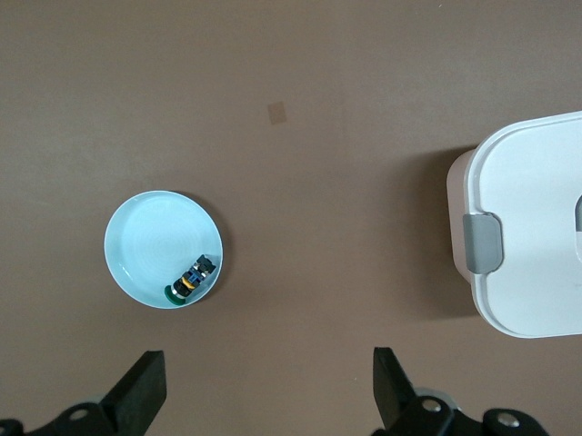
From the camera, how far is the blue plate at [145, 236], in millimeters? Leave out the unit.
547
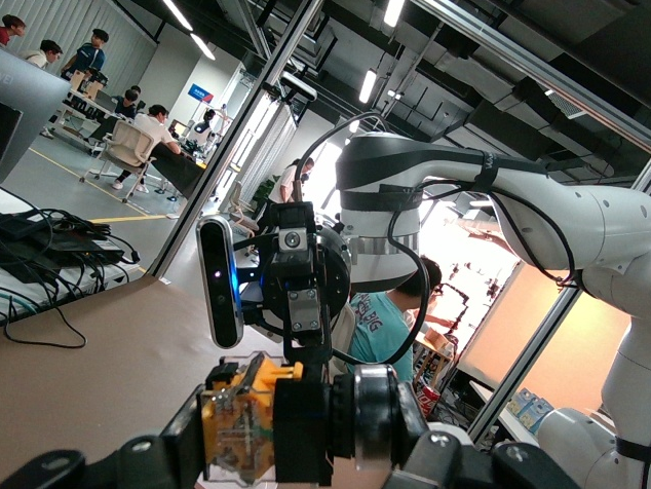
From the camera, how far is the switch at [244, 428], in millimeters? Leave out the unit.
124
